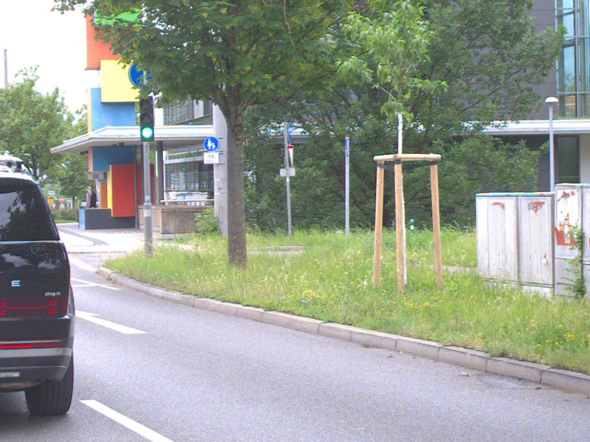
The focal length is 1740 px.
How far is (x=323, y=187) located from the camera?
159 ft

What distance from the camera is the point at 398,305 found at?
18595mm

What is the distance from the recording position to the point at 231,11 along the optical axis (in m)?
25.2

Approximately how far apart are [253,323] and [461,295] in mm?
2470

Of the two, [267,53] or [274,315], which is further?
[267,53]

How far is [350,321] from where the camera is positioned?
18.3 m

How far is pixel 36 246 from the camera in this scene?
10.3 m

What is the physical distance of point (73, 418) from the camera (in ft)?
36.6

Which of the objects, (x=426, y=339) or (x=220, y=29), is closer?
(x=426, y=339)

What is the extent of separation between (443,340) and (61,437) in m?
5.94

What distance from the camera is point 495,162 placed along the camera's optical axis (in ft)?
168

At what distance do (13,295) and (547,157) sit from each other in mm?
43344

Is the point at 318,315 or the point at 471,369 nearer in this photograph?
the point at 471,369

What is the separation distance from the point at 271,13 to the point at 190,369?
11.8m

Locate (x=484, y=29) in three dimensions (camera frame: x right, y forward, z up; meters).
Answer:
(5.35, 48.98, 5.37)

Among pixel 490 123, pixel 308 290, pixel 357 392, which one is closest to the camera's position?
pixel 357 392

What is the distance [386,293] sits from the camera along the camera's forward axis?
18970 mm

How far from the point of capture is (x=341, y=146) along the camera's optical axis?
52.1 metres

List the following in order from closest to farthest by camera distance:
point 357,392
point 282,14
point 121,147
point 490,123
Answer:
point 357,392, point 282,14, point 490,123, point 121,147

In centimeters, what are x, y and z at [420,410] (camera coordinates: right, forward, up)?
(87, 1206, -130)

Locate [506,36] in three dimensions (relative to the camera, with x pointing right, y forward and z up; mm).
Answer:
(6368, 52299, 5539)

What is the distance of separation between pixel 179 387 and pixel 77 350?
119 inches

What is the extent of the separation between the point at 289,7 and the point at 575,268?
880 cm
